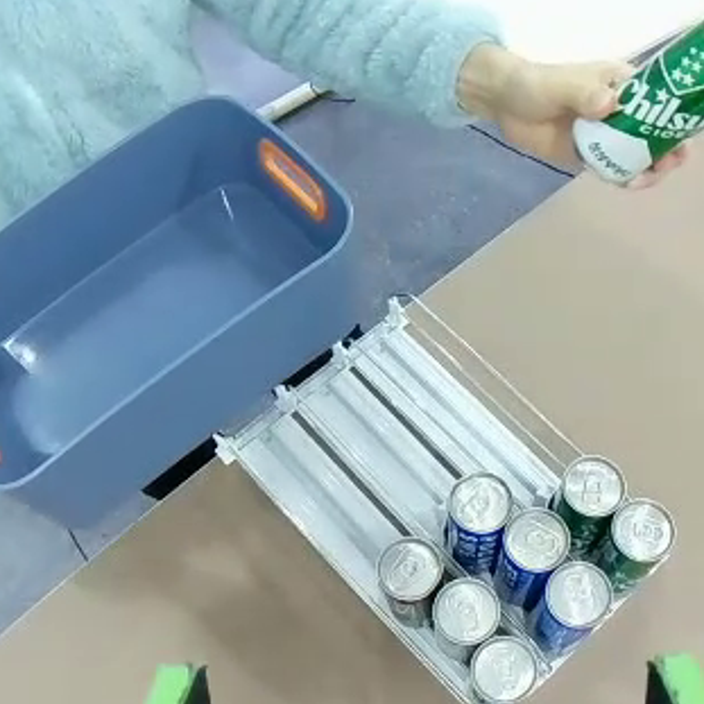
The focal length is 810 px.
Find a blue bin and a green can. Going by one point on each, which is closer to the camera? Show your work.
Blue bin: pixel (134, 313), depth ≈ 67.5 cm
Green can: pixel (637, 548), depth ≈ 61.3 cm
Compare the depths: 61.3 < 67.5
Answer: green can
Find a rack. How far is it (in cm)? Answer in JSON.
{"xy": [361, 453], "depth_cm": 79.4}
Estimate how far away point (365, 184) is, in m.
2.102
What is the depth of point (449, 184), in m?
2.105
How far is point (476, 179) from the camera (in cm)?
211.0
